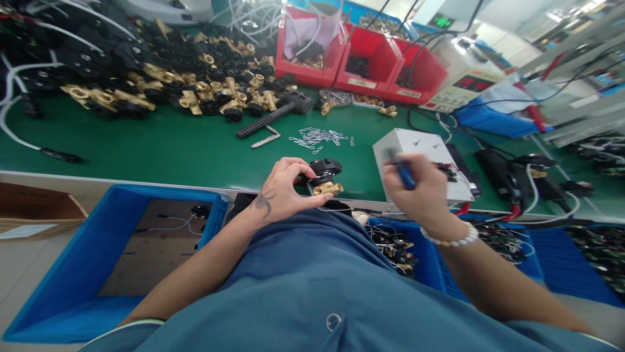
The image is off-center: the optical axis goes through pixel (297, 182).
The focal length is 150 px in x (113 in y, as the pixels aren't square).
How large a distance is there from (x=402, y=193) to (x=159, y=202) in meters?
1.09

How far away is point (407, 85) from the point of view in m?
0.50

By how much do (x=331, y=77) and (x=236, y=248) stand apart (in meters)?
0.55

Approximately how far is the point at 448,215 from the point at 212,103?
1.518 ft

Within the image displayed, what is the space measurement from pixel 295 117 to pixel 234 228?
13.74 inches

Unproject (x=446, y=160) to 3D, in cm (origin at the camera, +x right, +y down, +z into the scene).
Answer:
(29.8, -5.8, 30.8)

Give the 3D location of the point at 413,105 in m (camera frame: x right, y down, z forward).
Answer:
(0.392, -0.341, 0.520)

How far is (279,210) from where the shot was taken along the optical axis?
198 mm

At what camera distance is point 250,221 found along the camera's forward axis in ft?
0.64

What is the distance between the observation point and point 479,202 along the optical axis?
1.454 feet

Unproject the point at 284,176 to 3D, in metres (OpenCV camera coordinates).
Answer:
(-0.018, -0.010, 0.206)

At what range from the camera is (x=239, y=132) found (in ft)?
0.99

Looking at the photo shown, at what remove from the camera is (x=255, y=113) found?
345mm

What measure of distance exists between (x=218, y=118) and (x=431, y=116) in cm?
65.4

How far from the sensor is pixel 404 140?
0.31m

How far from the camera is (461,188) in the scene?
279 mm

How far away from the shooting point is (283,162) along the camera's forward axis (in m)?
0.23
